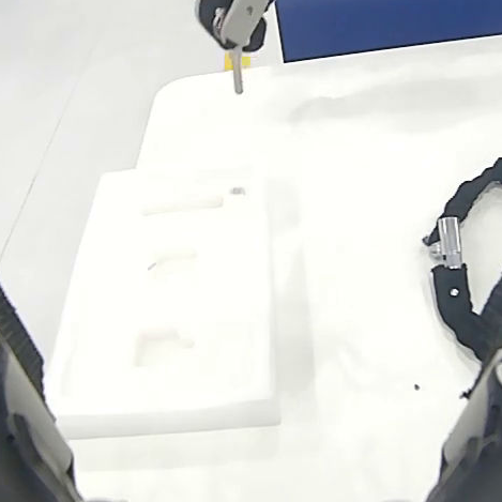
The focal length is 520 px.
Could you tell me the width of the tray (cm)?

19.7

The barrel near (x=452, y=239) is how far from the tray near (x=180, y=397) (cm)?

28.1

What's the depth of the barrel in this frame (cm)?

47.6

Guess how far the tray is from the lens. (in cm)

41.6

